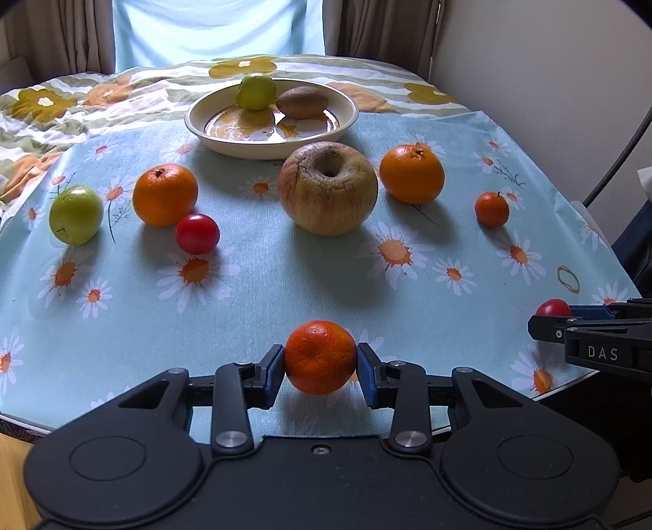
If you stretched a string from the green fruit @ (256,91) straight to pixel (144,52), how long would it be? In metres, please. Tell me briefly.
Answer:
That's roughly 1.473 m.
If you stretched a string from pixel (579,276) straight to the small mandarin @ (320,357), how long would it be? In metres, please. Tell me briefly.
Answer:
That's roughly 0.304 m.
If you stretched a string from pixel (228,67) straight to pixel (234,183), how long would it be? In metres, please. Tell me briefly.
Answer:
That's roughly 0.999 m.
